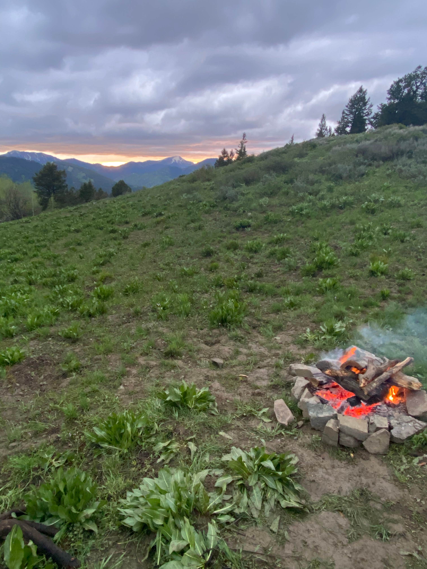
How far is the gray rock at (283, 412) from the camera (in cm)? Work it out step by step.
Edges: (274, 401), (289, 424)
True span ≈ 37.9 cm
Apparent span = √((289 − 274)² + (424 − 401)²) = 27 px
Focal length ≈ 310 px
Depth = focal length × true span ÷ apparent span = 310 × 37.9 ÷ 27 = 435.1 cm
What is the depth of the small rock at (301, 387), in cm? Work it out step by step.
Edges: (304, 377), (292, 399)
True span ≈ 37.4 cm
Apparent span = √((304 − 292)² + (399 − 377)²) = 25 px
Depth = focal length × true span ÷ apparent span = 310 × 37.4 ÷ 25 = 463.8 cm
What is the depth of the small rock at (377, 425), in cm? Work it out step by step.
Edges: (368, 423), (388, 423)
True span ≈ 24.5 cm
Apparent span = 388 − 368 = 20 px
Depth = focal length × true span ÷ apparent span = 310 × 24.5 ÷ 20 = 379.8 cm
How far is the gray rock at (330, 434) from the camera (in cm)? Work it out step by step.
Edges: (333, 418), (329, 445)
True span ≈ 32.9 cm
Apparent span = √((333 − 329)² + (445 − 418)²) = 27 px
Depth = focal length × true span ÷ apparent span = 310 × 32.9 ÷ 27 = 377.7 cm
